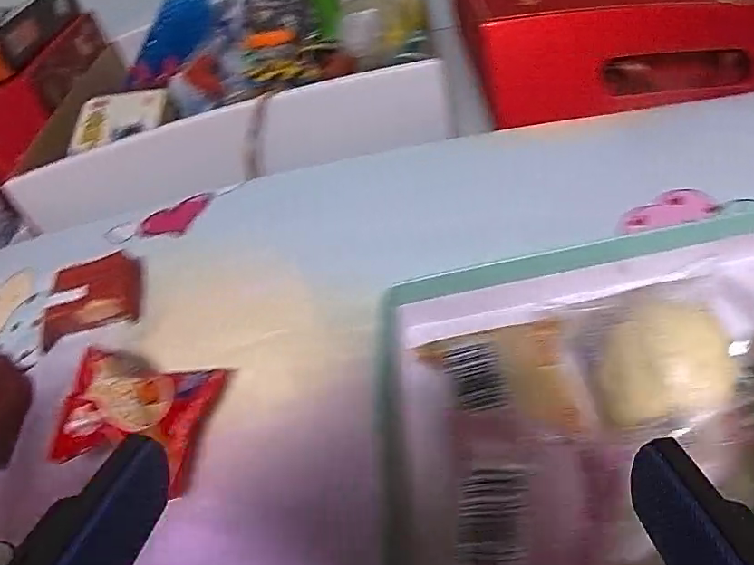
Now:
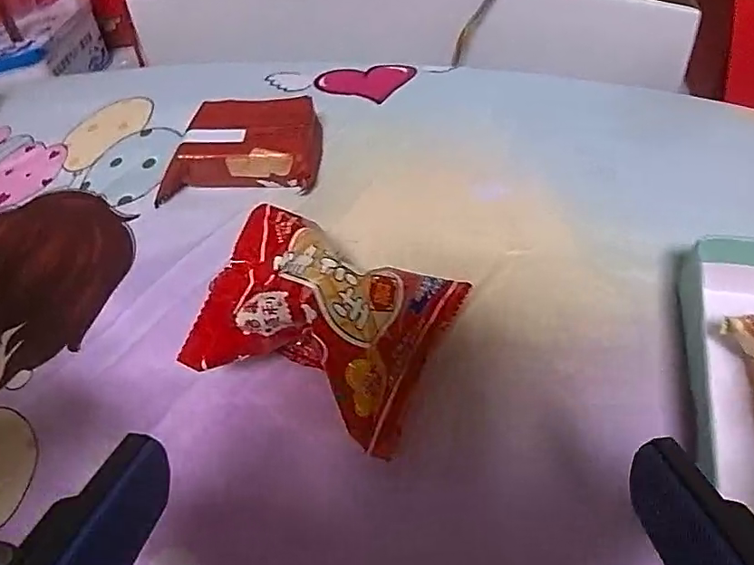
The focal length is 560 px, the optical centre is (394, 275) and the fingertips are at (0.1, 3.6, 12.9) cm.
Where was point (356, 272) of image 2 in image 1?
[141, 380]
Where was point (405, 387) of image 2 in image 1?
[190, 448]
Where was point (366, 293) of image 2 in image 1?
[140, 394]
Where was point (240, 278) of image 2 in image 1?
[71, 402]
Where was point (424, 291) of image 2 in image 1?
[190, 382]
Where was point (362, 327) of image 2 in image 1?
[137, 418]
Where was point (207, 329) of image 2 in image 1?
[59, 438]
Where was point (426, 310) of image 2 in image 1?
[193, 395]
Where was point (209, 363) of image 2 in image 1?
[66, 458]
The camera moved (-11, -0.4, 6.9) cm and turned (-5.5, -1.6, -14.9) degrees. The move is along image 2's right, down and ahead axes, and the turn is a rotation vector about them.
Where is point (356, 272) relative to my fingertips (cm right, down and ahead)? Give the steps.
Match in image 1: (141, 380)
Lens distortion: too large to triangulate
Depth: about 17.1 cm
Right of the camera = (x - centre x) * depth / focal length = (356 - 394) * 17.1 / 560 = -1.2 cm
Down from the camera = (y - centre y) * depth / focal length = (272 - 275) * 17.1 / 560 = -0.1 cm
From the fingertips = (right, down, depth) - fingertips = (-1.2, -0.1, 17.1) - (0.1, 3.6, 12.9) = (-1.3, -3.7, 4.2) cm
If I closed now, would that point be between the fingertips? no
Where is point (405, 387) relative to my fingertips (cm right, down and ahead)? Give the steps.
Match in image 1: (190, 448)
Lens distortion: too large to triangulate
Depth: about 17.6 cm
Right of the camera = (x - centre x) * depth / focal length = (405 - 394) * 17.6 / 560 = 0.3 cm
Down from the camera = (y - centre y) * depth / focal length = (387 - 275) * 17.6 / 560 = 3.5 cm
From the fingertips = (right, down, depth) - fingertips = (0.3, 3.5, 17.6) - (0.1, 3.6, 12.9) = (0.2, -0.1, 4.7) cm
If I closed now, would that point be between the fingertips? no
